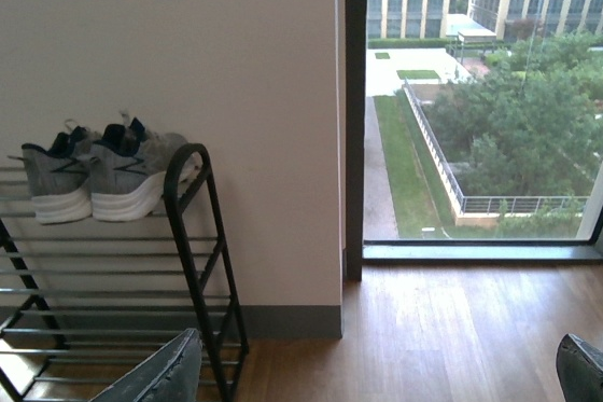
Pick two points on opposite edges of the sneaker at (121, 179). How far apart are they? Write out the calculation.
Real size ≈ 16.6 cm
Edges: (102, 220), (146, 129)
Apparent size = √((146 - 102)² + (220 - 129)²) = 101 px
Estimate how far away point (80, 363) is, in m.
1.056
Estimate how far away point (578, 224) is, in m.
1.324
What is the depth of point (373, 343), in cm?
111.7
